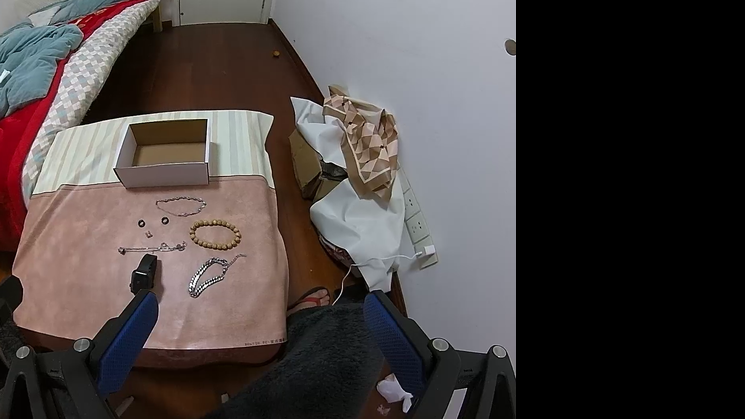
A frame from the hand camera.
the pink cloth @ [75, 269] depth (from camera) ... 36.1 centimeters
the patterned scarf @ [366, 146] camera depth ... 79.0 centimeters
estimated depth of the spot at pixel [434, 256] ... 63.5 centimeters
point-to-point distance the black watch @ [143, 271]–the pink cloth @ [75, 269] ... 17.1 centimeters
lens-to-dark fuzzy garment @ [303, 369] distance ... 27.9 centimeters
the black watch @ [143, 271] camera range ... 34.0 centimeters
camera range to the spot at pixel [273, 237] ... 45.4 centimeters
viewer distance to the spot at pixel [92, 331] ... 31.6 centimeters
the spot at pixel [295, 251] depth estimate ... 91.2 centimeters
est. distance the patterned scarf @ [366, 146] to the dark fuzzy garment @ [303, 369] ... 75.1 centimeters
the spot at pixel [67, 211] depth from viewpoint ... 40.8 centimeters
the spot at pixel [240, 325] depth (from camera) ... 36.6 centimeters
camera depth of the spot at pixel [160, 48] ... 154.7 centimeters
